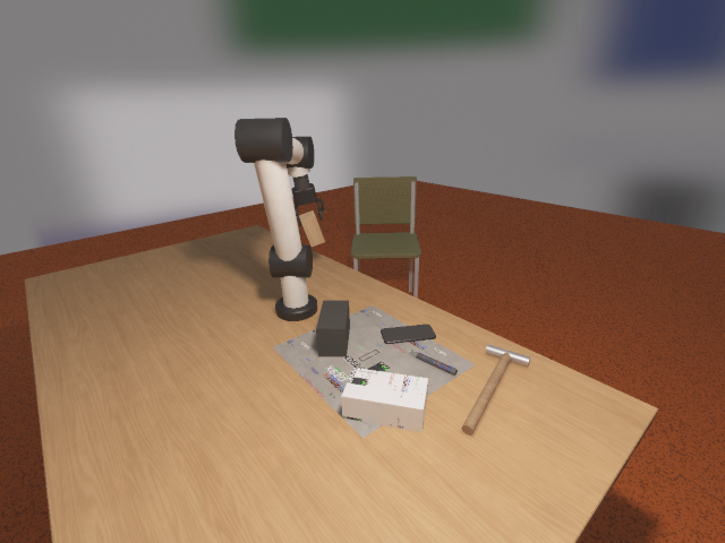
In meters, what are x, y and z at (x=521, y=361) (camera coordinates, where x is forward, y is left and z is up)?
(0.993, -0.411, -0.233)

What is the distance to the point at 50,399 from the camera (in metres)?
0.935

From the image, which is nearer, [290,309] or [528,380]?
[528,380]

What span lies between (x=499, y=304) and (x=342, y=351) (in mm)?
1897

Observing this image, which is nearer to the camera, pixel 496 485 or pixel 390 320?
pixel 496 485

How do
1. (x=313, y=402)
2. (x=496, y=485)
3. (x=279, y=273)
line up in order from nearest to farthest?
(x=496, y=485), (x=313, y=402), (x=279, y=273)

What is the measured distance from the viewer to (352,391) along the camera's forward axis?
83.9cm

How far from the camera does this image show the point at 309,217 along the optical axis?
1.469 meters

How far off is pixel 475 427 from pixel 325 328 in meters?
0.436

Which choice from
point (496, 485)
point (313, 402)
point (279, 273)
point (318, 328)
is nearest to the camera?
point (496, 485)

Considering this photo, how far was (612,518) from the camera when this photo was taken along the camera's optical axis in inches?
51.40

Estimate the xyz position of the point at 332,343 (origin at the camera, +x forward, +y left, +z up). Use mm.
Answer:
(1040, 81, -195)

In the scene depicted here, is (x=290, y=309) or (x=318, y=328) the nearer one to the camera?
(x=318, y=328)

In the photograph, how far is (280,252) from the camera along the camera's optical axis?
1155 millimetres

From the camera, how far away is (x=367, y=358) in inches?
41.39

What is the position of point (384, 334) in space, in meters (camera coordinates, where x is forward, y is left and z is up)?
(1.140, -0.066, -0.187)

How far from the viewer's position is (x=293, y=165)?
1.306 m

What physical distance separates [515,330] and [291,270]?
5.569ft

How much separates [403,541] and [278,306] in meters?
0.800

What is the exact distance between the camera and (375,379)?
87.4 cm

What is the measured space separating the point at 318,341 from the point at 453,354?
371 mm

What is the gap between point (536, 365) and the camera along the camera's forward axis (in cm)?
100.1

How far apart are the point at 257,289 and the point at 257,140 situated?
679mm
